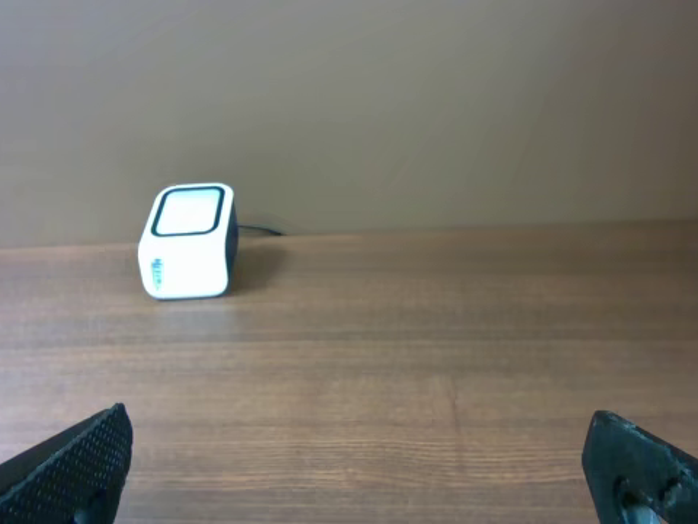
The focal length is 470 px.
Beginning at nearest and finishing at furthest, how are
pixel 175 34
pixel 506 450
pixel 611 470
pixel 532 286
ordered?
pixel 611 470, pixel 506 450, pixel 532 286, pixel 175 34

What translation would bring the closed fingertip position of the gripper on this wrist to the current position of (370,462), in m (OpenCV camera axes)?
(0.012, 0.094, 0.209)

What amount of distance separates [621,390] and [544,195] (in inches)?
12.65

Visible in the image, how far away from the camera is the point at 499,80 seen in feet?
1.78

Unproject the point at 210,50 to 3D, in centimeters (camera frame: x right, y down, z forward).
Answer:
(-15.7, -23.9, 53.1)

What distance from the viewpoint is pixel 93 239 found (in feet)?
2.11

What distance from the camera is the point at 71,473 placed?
77 millimetres

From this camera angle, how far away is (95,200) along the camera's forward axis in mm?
618

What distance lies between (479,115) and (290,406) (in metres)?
0.41

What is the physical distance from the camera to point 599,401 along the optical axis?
1.111ft

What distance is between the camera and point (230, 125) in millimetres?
572

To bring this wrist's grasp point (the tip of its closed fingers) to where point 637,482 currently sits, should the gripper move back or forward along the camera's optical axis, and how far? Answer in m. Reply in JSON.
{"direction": "back", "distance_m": 0.018}

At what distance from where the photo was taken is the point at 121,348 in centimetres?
42.8

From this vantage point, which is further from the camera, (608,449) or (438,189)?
(438,189)

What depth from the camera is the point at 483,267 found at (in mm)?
529

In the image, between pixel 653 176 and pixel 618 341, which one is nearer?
pixel 618 341

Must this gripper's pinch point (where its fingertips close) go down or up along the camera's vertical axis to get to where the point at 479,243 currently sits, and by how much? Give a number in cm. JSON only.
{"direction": "up", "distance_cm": 5.7}

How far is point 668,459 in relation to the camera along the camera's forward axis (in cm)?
7.1

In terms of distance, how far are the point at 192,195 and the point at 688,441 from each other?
501 mm

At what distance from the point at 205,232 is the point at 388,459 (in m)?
0.30

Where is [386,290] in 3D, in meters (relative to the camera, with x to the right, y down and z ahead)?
(0.039, 0.030, 0.495)

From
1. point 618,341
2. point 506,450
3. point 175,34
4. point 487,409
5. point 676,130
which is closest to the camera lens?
point 506,450

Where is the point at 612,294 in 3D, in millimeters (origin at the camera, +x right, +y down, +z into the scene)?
(263, 32, 463)

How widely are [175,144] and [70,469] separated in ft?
1.85

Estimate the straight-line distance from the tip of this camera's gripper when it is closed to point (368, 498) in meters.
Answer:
0.21

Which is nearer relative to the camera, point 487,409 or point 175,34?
point 487,409

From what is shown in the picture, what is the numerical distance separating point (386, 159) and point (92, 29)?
362 millimetres
